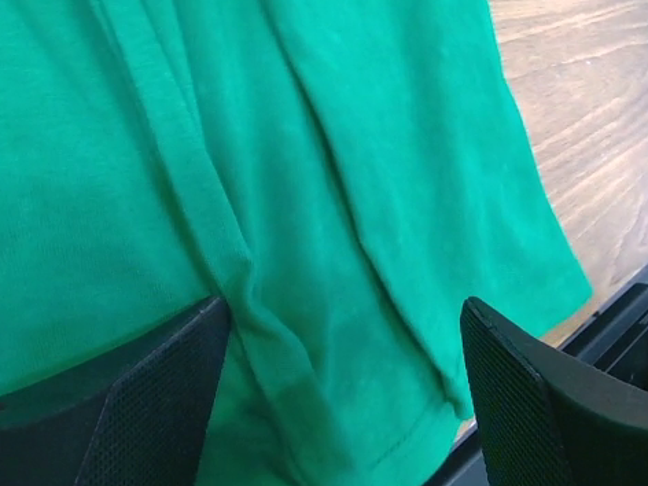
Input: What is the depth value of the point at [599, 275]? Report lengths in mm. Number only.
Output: 274
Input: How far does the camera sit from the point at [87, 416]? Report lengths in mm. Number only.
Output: 81
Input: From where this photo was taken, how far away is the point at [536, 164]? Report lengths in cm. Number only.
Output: 24.1
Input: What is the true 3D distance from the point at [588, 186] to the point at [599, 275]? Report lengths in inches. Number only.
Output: 1.9
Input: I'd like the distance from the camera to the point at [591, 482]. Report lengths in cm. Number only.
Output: 6.4
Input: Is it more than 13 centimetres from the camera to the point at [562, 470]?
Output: No.
